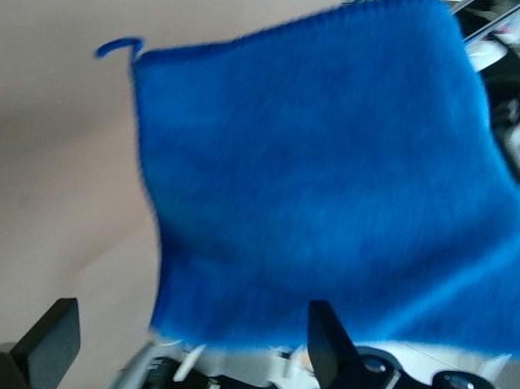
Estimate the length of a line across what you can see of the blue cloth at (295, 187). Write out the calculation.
Real size: about 17.5 cm
Opposite edges: (150, 198), (508, 172)
Apparent size = sqrt((508 - 150)^2 + (198 - 172)^2) = 359 px
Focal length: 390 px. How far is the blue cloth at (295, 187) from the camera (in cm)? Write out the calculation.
Depth = focal length * real size / apparent size = 390 * 17.5 / 359 = 19.0 cm
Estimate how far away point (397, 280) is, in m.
0.183
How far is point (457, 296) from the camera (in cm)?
18.3
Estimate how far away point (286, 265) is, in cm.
18.8
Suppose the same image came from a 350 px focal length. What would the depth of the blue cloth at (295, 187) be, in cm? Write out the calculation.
Depth = focal length * real size / apparent size = 350 * 17.5 / 359 = 17.1 cm
